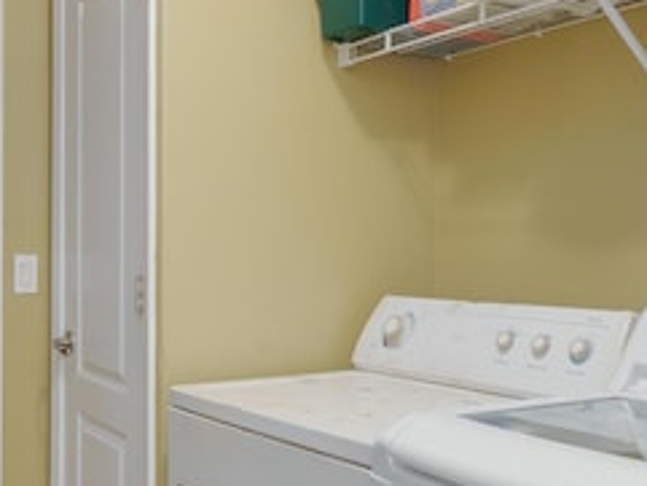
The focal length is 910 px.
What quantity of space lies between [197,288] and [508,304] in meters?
0.70

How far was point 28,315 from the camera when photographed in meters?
2.67

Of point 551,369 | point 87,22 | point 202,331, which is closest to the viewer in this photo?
point 551,369

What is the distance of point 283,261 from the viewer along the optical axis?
7.23 ft

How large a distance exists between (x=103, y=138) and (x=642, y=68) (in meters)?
1.29

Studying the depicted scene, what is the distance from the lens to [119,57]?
88.4 inches

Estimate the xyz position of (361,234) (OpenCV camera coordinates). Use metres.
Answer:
(0.09, -0.02, 2.33)

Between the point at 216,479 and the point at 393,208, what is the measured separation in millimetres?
894

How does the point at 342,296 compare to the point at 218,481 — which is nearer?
the point at 218,481

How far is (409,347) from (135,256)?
68 cm

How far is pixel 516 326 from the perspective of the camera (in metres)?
1.89

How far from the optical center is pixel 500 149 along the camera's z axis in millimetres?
2267

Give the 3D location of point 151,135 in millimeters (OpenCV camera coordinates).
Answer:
(-398, -246, 2057)

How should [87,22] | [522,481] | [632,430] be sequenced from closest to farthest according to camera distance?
1. [522,481]
2. [632,430]
3. [87,22]

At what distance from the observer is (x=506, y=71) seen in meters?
2.26

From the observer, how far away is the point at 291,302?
87.1 inches

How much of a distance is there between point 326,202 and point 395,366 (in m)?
0.44

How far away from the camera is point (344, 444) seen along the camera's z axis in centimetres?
144

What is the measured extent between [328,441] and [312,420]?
11 cm

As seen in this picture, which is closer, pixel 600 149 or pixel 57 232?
pixel 600 149

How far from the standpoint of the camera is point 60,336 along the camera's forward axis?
102 inches

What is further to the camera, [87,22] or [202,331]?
[87,22]

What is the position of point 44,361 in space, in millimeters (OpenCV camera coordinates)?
(-852, 360, 2687)
